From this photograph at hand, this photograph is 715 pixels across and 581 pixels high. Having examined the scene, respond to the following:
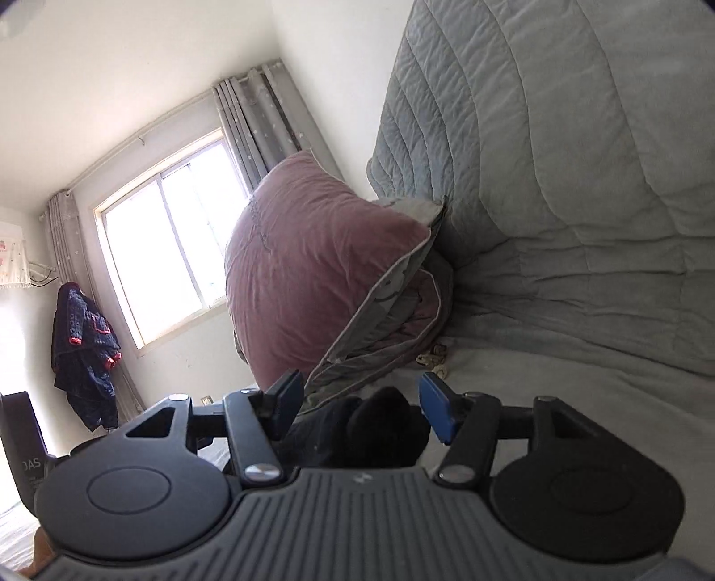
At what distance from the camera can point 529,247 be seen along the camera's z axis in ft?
1.314

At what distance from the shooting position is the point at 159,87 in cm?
179.8

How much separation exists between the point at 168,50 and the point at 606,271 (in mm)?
2558

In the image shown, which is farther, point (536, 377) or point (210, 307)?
point (210, 307)

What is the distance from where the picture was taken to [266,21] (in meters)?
1.742

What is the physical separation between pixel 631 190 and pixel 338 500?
0.992 ft

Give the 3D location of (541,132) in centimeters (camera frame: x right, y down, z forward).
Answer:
(19.9, -18.0, 29.4)

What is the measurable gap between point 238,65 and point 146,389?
108.80 inches

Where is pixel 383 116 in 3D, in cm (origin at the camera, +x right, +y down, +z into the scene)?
(7.0, -55.0, 91.2)

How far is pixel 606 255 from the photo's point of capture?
0.876ft

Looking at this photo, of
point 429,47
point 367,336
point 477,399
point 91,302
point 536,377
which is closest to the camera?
point 477,399

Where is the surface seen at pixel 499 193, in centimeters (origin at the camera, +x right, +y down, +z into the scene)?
(19.1, -14.2, 41.5)

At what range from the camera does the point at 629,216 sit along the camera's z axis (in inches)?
8.43

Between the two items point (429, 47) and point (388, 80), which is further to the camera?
point (388, 80)

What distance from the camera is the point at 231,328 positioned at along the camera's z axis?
232.9 centimetres

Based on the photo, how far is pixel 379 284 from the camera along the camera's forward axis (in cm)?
50.8

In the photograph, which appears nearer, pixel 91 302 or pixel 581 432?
pixel 581 432

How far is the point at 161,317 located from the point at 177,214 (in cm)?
85.9

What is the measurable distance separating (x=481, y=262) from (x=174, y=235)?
2.549 meters

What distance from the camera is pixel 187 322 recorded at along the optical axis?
7.538 ft

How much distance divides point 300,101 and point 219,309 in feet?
5.760

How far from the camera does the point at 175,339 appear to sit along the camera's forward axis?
2.285 metres

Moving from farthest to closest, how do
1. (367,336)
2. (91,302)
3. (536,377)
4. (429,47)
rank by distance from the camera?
(91,302) → (367,336) → (429,47) → (536,377)
